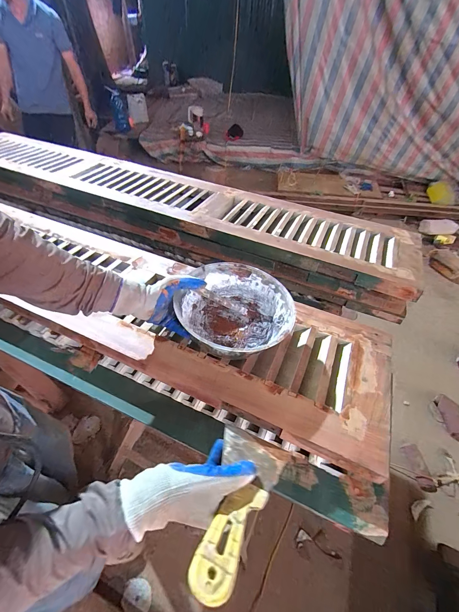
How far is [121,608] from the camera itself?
2.712ft

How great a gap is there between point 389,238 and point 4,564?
983mm

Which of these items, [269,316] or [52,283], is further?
[269,316]

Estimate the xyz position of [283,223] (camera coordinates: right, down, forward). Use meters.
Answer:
(0.177, -0.270, 0.915)

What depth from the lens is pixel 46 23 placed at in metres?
1.653

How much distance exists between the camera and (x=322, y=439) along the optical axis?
0.411 m

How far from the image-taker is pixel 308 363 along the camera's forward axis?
1.667 ft

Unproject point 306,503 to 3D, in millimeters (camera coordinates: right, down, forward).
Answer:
(110, 283, 398)

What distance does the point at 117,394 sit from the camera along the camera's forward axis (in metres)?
0.491

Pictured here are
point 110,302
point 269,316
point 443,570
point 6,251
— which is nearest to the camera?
point 6,251

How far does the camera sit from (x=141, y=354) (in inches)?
19.29

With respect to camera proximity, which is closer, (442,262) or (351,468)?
(351,468)

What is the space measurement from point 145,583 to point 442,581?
922 mm

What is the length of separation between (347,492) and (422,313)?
1.932 metres

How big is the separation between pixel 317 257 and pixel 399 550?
1.031 meters

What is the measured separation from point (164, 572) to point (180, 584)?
0.207ft

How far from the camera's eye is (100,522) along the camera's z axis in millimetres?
267

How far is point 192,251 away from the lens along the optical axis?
0.868 meters

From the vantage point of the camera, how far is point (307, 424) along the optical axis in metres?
0.425

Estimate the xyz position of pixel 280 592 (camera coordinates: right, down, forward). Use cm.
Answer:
(16.4, 92.4, 89.6)

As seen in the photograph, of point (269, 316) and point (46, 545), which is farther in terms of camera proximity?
point (269, 316)

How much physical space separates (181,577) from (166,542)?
10.9cm

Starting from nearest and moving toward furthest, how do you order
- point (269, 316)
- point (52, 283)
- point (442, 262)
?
1. point (52, 283)
2. point (269, 316)
3. point (442, 262)
